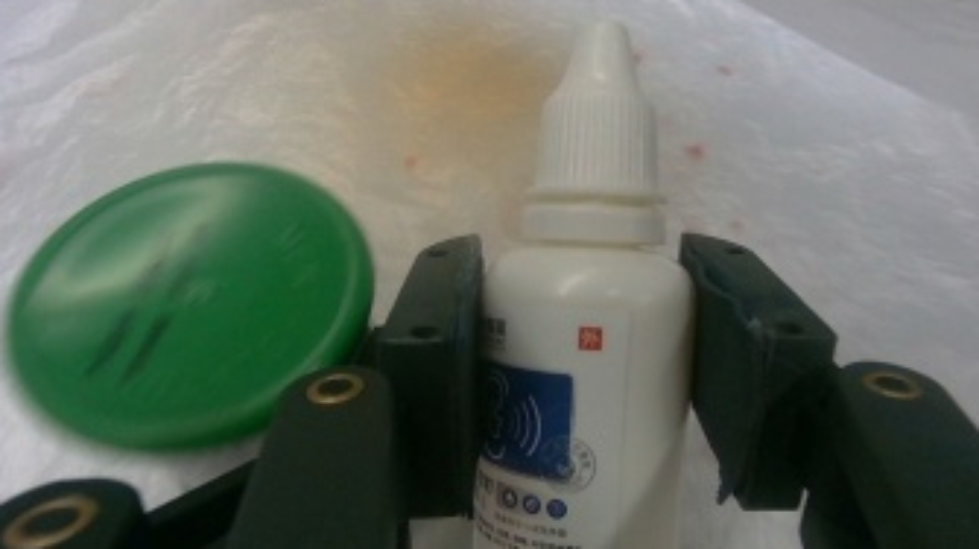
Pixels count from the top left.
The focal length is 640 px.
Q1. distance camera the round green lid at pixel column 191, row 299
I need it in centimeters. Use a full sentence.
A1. The round green lid at pixel column 191, row 299 sits 7.2 cm from the camera.

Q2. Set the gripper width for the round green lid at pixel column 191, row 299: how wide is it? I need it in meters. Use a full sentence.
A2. The span of the round green lid at pixel column 191, row 299 from edge to edge is 0.038 m.

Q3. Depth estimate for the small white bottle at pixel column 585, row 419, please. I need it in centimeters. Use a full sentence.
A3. In camera coordinates, the small white bottle at pixel column 585, row 419 has a depth of 7.9 cm.

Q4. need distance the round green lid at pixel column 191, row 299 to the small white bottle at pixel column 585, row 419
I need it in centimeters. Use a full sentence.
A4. The distance from the round green lid at pixel column 191, row 299 to the small white bottle at pixel column 585, row 419 is 4.8 cm.

